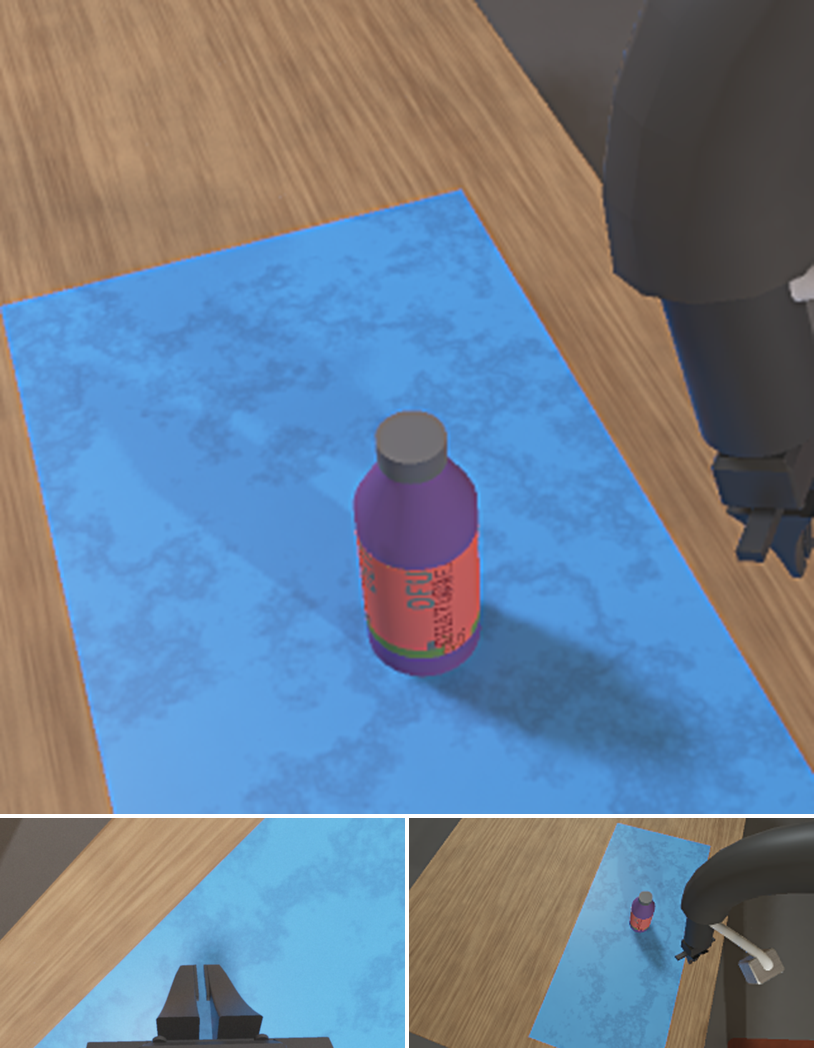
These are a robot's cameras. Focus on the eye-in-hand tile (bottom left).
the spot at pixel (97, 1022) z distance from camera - 28 cm
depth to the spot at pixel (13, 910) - 88 cm
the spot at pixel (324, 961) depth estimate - 29 cm
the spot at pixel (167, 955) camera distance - 27 cm
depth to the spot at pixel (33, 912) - 24 cm
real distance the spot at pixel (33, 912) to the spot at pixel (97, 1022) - 11 cm
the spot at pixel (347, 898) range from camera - 28 cm
